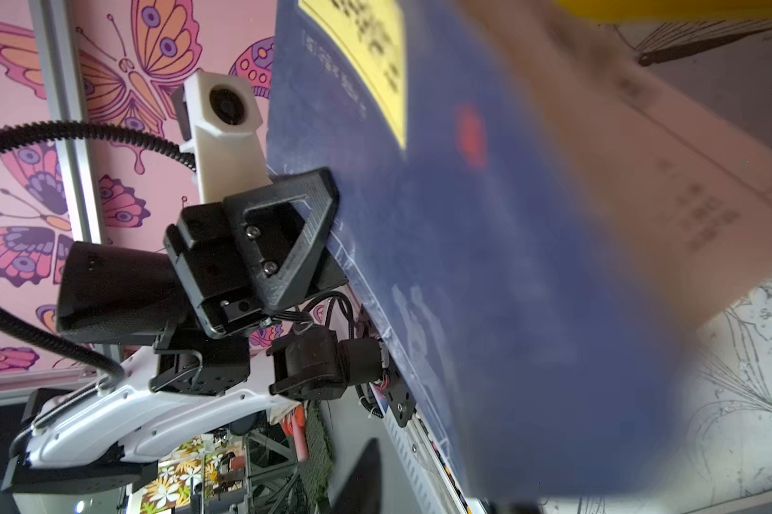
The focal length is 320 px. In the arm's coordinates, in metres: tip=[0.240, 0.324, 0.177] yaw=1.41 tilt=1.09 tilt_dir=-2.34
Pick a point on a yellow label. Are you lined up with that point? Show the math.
Yellow label: at (374, 42)
Spot straight below the gripper: (667, 377)
Gap right in the picture ~ 0.023 m (as if seen from straight overhead; perspective puts the point's pixel left of the landing spot)
Gap up in the picture ~ 0.094 m
Picture right, in the arm's axes = (cos(yaw), sin(yaw)) = (cos(1.41), sin(1.41)) = (0.160, 0.987)
Picture up, in the arm's axes = (-sin(yaw), cos(yaw)) = (-0.987, 0.160)
Move = gap right * picture right + gap up * picture up = 0.023 * (0.160, 0.987) + 0.094 * (-0.987, 0.160) = (-0.089, 0.038) m
New position = tip + move = (0.240, 0.324) + (-0.089, 0.038) = (0.151, 0.362) m
Length of the move = sqrt((-0.089)**2 + 0.038**2) = 0.097 m
Lined up (within 0.02 m)? 0.097 >= 0.02, so no
